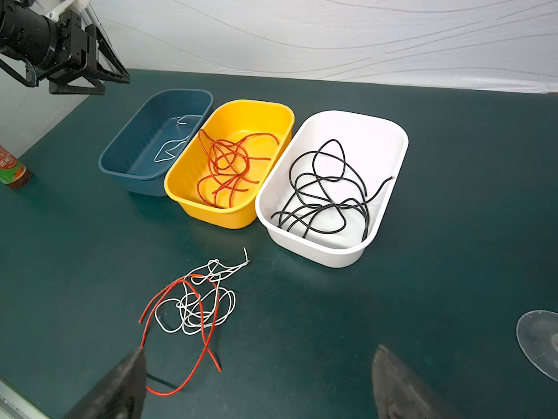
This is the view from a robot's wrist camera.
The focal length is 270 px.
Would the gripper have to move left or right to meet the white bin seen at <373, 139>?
Right.
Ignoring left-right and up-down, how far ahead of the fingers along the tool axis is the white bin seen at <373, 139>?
About 39.6 cm.
